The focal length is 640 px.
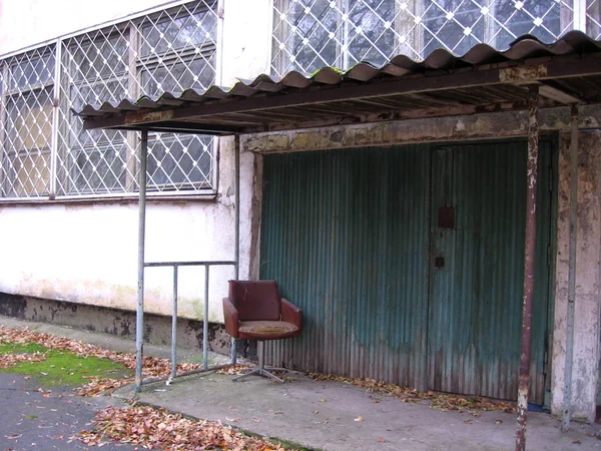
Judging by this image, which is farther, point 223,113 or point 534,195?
point 223,113

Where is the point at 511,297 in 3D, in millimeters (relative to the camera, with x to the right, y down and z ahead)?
(1764, 599, 5383)

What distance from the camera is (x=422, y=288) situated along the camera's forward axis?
5.82 metres

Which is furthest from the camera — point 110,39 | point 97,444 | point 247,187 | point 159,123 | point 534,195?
point 110,39

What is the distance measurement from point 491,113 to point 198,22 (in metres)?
4.00

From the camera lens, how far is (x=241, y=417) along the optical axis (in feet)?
16.8

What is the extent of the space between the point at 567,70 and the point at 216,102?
2615 millimetres

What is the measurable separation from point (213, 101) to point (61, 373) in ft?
12.0

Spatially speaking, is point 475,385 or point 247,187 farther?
point 247,187

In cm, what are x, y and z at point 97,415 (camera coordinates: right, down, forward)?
(-172, 161, 545)

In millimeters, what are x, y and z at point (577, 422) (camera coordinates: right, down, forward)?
(2142, 1522, 4977)

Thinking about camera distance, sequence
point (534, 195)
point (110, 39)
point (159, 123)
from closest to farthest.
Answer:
1. point (534, 195)
2. point (159, 123)
3. point (110, 39)

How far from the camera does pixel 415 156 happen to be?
5.92 meters

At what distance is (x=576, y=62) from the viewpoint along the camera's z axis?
11.4 feet

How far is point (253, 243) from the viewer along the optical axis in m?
6.94

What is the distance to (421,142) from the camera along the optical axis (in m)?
5.85

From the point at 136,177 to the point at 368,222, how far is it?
3.50 metres

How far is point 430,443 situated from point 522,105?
105 inches

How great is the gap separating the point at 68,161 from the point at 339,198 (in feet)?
15.6

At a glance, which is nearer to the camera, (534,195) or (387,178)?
(534,195)

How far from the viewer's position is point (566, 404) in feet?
15.7

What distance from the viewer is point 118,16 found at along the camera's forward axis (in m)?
8.55

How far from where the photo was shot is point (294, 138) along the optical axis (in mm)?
6520
